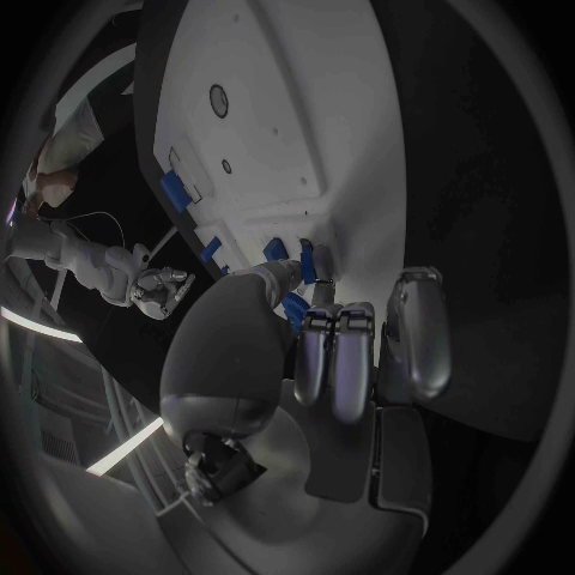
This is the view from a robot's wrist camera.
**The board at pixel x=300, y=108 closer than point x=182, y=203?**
Yep

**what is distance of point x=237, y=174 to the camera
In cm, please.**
13.1cm

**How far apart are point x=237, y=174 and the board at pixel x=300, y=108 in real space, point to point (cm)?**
8.1cm

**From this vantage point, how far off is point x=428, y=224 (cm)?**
7.2cm

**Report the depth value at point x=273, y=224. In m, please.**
0.148m

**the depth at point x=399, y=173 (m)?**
0.067m

